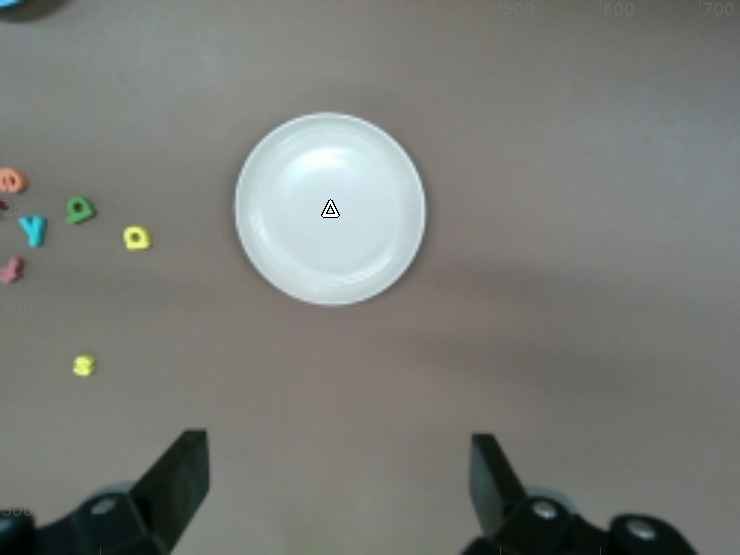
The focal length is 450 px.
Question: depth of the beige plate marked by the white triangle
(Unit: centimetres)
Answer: Around 48.5 cm

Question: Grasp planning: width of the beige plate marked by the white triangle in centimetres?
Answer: Around 19.9 cm

